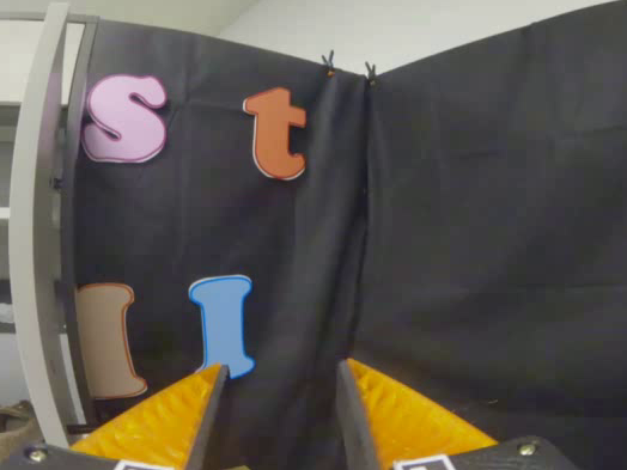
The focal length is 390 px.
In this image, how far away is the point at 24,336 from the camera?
0.162 m

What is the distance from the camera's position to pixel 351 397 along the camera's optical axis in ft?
0.398

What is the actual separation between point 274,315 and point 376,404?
0.817m

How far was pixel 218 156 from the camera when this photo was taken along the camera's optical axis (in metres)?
0.827

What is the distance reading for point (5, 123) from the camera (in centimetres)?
37.8

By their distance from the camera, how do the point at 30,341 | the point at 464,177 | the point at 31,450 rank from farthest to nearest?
the point at 464,177 > the point at 30,341 > the point at 31,450

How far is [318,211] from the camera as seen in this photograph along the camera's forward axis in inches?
37.91

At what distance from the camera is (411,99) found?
3.294 ft

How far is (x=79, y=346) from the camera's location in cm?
37.6

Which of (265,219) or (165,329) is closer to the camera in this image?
(165,329)

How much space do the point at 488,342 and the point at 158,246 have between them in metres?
0.749

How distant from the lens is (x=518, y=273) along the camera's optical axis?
2.417 feet

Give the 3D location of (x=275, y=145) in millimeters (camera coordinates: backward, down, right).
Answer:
(-908, -248, -90)

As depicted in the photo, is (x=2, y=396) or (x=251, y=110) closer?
(x=2, y=396)

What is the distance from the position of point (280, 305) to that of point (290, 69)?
0.720m

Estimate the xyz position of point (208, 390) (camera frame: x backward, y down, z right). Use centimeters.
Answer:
(-12.5, 6.5, -3.6)

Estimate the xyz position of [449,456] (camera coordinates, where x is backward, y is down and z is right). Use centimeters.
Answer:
(-7.4, 6.0, 3.3)

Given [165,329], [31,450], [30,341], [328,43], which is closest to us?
[31,450]

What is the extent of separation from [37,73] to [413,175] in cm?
90.8

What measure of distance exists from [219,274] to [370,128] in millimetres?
646

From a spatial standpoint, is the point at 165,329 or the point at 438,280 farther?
the point at 438,280

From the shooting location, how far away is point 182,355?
779mm

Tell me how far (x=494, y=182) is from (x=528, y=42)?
0.432 metres
